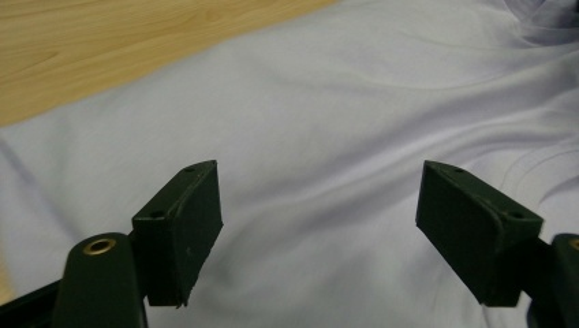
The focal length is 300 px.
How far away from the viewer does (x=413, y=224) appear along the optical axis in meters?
0.145

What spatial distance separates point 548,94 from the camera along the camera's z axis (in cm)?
22.0

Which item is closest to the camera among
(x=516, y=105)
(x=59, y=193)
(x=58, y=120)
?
(x=59, y=193)

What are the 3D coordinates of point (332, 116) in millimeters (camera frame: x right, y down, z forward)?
(25, -28, 176)

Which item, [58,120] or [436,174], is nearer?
[436,174]

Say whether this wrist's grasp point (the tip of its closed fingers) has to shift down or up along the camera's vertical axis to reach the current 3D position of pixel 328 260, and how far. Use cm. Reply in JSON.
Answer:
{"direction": "down", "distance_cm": 3.5}

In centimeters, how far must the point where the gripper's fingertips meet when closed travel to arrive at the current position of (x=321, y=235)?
3.5

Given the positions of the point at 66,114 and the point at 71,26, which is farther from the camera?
the point at 71,26

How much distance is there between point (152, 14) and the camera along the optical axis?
216 millimetres

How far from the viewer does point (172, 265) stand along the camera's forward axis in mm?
69

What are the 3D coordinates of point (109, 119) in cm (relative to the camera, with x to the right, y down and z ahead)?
(-9.7, -2.4, 15.9)

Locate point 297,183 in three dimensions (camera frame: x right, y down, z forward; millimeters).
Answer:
(4, 10, 150)

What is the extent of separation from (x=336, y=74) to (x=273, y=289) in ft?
0.470

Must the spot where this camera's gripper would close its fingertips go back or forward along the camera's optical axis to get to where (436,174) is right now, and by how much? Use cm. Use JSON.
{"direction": "back", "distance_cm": 2.4}

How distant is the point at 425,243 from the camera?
140mm

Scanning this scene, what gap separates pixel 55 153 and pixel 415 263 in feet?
0.588

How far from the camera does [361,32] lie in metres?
0.236

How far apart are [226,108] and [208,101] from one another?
1.2 cm

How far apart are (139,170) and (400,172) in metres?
0.134

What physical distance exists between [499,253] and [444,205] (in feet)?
0.068

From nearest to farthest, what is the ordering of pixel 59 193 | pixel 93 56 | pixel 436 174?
1. pixel 436 174
2. pixel 59 193
3. pixel 93 56

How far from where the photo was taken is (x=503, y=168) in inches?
6.81

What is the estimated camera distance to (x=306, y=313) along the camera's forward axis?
0.118 metres

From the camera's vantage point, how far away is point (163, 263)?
69 mm

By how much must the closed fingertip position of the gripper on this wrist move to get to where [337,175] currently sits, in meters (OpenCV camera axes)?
(0.016, -0.002, 0.042)

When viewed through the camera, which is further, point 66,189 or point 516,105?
point 516,105

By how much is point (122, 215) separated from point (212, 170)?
0.215ft
